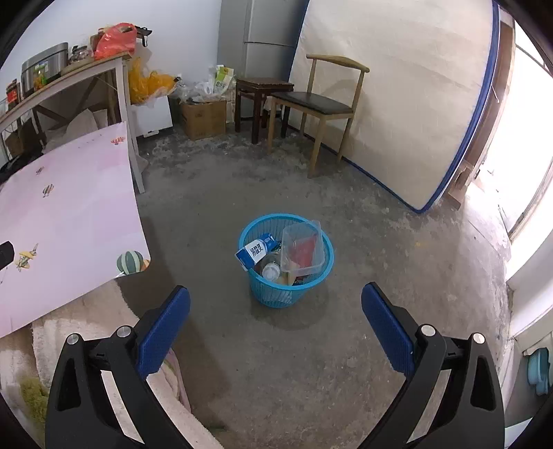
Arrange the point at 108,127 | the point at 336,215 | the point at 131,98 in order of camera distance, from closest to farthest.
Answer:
the point at 108,127 → the point at 336,215 → the point at 131,98

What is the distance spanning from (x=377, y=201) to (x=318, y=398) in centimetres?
103.8

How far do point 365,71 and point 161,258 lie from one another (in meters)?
1.348

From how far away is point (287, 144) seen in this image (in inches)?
57.60

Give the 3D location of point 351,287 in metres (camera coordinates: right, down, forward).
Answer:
(0.280, 0.214, 0.717)

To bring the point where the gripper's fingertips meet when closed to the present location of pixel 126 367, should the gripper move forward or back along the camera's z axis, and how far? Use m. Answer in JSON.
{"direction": "back", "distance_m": 0.083}

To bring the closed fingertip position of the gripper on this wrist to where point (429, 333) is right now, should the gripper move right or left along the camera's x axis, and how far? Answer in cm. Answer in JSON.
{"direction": "right", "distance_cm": 6.1}

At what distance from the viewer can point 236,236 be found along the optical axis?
0.830 m

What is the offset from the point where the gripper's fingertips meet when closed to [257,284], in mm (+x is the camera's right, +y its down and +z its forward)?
(-45, 104, 400)

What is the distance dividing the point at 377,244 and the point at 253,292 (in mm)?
599

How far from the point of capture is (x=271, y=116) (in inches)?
44.90

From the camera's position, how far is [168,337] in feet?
0.263

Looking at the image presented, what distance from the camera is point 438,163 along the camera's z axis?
88.4 cm

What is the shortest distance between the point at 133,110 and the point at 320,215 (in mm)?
1578

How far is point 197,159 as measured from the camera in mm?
1215

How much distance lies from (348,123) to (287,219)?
895mm

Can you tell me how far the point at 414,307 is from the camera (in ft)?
2.191

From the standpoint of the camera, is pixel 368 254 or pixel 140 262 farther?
pixel 368 254

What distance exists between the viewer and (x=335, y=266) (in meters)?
0.777

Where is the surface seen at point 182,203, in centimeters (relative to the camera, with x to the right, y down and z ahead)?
(-43.2, -11.7, 92.9)

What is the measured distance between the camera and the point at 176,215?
87.8 centimetres

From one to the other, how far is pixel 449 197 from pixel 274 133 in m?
1.607

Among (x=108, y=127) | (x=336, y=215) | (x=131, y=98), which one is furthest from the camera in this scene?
(x=131, y=98)

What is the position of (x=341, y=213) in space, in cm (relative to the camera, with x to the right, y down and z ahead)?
(32.7, -7.5, 99.9)

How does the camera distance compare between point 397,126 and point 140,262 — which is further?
point 397,126

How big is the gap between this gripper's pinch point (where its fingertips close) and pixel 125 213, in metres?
0.219

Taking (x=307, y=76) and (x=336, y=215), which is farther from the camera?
(x=307, y=76)
